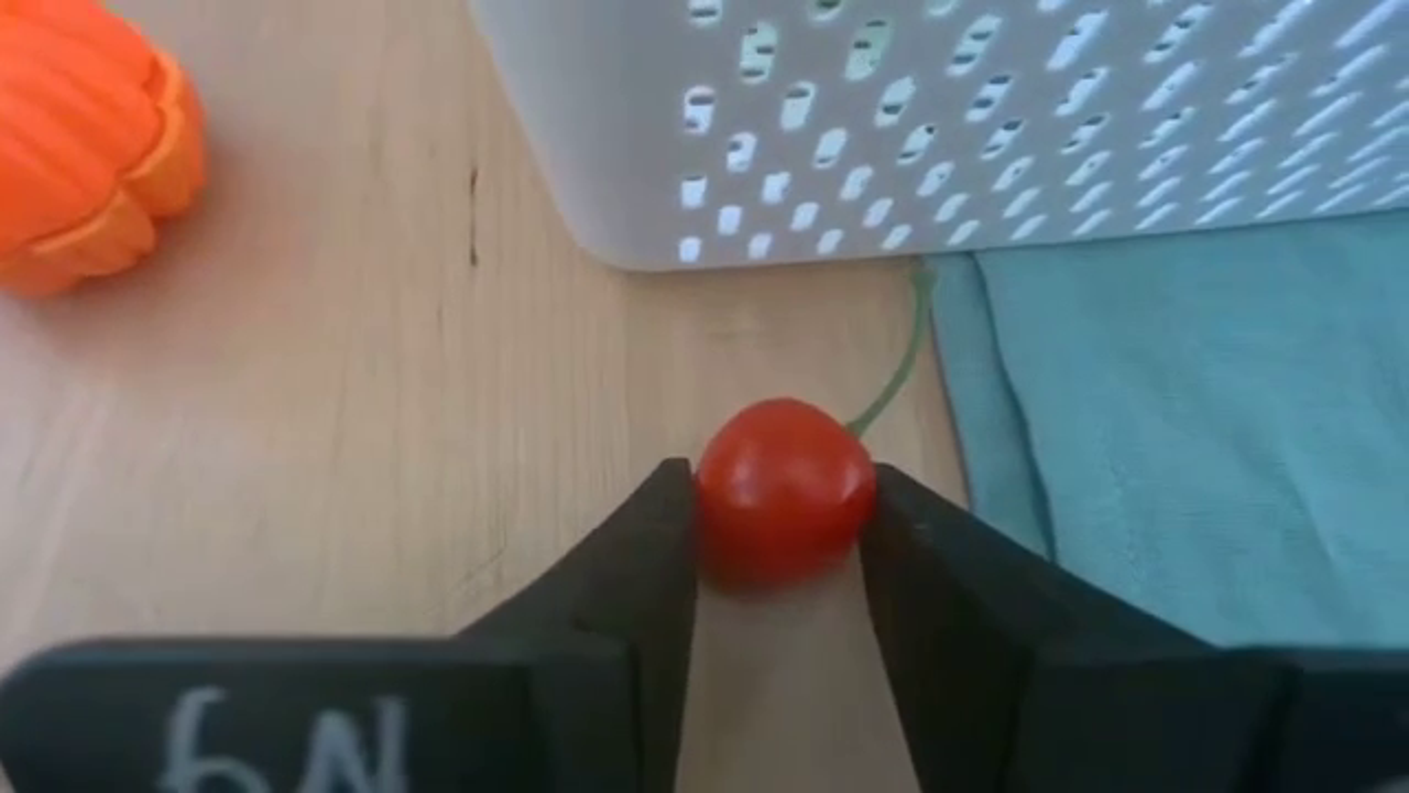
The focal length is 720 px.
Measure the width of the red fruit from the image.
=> It measures about 24 mm.
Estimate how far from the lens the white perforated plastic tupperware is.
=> Close to 84 mm.
